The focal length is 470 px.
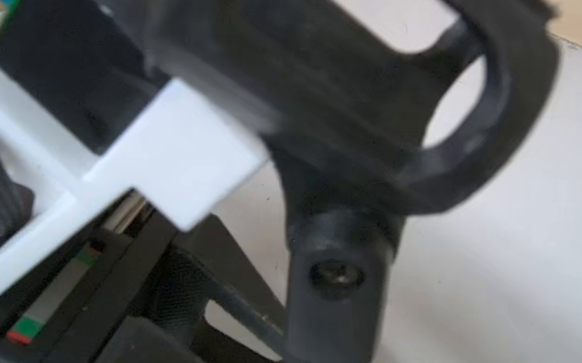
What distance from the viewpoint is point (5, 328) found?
11.9 centimetres

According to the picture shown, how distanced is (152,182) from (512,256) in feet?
0.84

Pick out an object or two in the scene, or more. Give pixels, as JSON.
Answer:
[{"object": "clip", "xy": [353, 38]}]

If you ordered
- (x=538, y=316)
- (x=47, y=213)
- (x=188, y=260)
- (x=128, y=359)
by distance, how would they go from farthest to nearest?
(x=538, y=316)
(x=188, y=260)
(x=128, y=359)
(x=47, y=213)

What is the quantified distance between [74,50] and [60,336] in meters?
0.07

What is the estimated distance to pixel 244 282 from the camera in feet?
0.53

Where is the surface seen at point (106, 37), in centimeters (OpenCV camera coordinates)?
(-3.1, -2.3, 8.4)

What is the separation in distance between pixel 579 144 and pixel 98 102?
1.231 feet

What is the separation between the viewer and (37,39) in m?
0.09

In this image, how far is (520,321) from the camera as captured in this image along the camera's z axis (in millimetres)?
251

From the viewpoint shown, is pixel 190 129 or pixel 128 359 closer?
pixel 190 129

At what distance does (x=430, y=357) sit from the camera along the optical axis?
23.8cm

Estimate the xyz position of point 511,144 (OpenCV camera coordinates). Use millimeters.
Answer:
(33, -5, 70)

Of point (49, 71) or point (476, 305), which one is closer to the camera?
point (49, 71)

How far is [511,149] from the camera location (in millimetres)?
70

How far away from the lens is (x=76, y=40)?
3.34 inches

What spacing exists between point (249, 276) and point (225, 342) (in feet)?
0.10

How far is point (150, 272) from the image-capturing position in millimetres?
147
